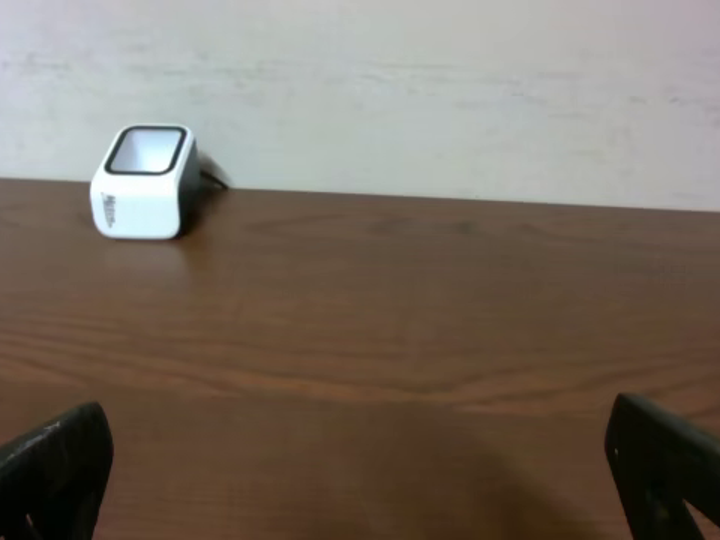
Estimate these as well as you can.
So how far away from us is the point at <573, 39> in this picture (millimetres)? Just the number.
508
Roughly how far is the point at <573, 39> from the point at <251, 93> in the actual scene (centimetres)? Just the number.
35.3
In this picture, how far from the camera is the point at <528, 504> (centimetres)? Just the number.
26.1
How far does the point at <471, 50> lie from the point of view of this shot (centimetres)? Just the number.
51.9
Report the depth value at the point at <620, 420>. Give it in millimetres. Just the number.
92
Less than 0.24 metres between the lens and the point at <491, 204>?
No.
